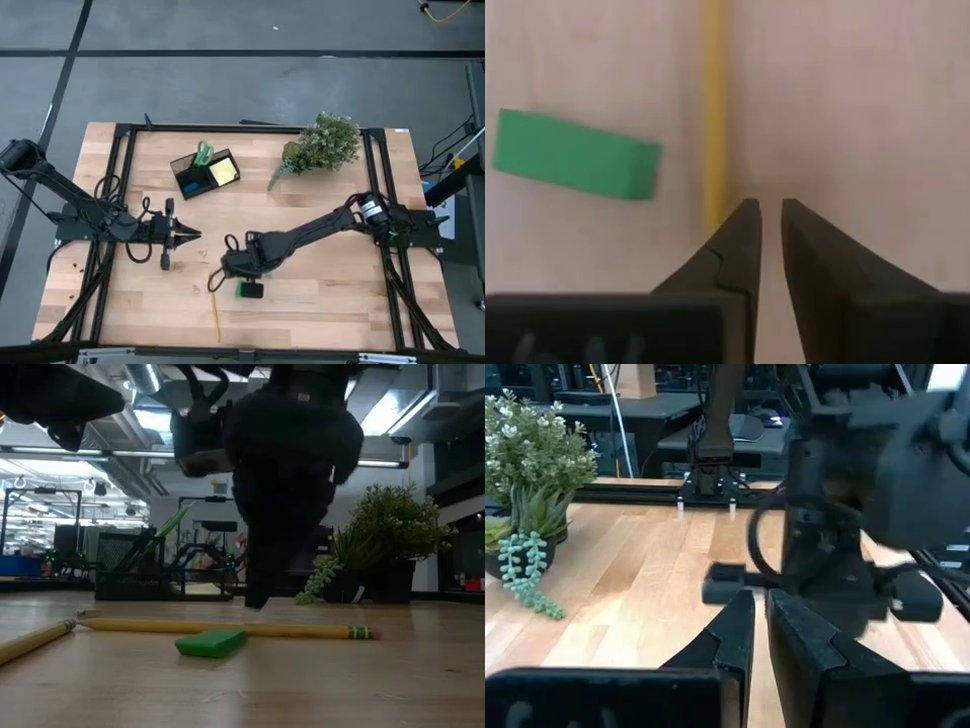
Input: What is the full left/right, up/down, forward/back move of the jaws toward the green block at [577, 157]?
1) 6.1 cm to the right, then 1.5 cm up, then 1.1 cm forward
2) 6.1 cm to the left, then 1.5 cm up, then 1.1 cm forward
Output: 2) 6.1 cm to the left, then 1.5 cm up, then 1.1 cm forward
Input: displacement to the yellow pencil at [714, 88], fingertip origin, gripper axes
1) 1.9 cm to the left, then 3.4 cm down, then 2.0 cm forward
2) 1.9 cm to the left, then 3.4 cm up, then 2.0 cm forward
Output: 2) 1.9 cm to the left, then 3.4 cm up, then 2.0 cm forward
